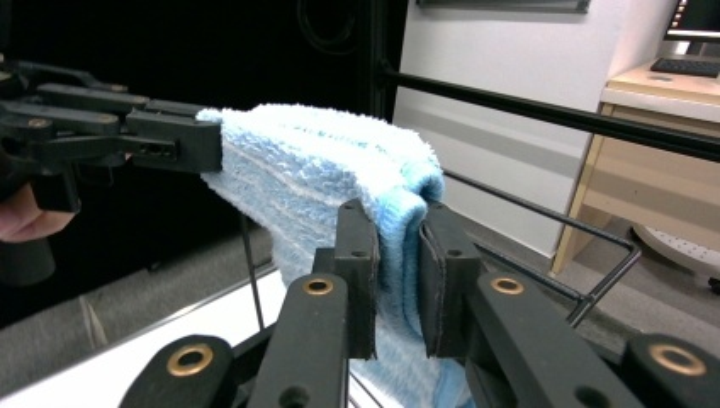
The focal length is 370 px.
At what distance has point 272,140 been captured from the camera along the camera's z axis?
14.5 cm

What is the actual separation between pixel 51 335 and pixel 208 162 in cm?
147.5

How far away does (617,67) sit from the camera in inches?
42.55

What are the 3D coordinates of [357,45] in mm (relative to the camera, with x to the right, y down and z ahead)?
(-7, -582, 1352)

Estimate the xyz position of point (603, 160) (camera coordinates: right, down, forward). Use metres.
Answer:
(0.784, -0.138, 1.176)

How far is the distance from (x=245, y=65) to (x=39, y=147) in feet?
4.031

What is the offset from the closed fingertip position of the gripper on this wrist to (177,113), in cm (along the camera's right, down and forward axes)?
(-9.5, -4.9, 6.1)

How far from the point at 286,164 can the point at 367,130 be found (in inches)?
1.39

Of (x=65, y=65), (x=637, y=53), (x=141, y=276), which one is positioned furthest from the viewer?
(x=141, y=276)

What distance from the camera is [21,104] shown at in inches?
6.18

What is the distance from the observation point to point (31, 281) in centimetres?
20.3

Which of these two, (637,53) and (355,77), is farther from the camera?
(355,77)

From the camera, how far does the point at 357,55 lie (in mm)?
1369

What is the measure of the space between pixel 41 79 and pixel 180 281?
1.422m

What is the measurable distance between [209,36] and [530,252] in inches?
55.49

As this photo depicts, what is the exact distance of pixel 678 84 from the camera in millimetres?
1003

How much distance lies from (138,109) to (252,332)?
0.344 metres

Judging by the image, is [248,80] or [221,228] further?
[221,228]

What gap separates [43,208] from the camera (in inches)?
6.70

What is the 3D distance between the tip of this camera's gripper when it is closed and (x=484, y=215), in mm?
1587

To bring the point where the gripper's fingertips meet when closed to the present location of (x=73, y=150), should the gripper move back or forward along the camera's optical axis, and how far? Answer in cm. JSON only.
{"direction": "forward", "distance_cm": 3.5}

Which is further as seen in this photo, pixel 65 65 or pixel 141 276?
pixel 141 276

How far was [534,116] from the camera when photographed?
96.6 cm

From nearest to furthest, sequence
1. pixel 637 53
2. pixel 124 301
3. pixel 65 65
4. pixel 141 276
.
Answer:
1. pixel 65 65
2. pixel 637 53
3. pixel 124 301
4. pixel 141 276

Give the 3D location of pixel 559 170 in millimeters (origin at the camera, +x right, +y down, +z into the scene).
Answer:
(687, -113, 1261)

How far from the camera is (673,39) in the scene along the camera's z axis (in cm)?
123.1

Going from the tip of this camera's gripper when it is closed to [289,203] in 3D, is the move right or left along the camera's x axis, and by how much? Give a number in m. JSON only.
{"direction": "left", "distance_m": 0.036}
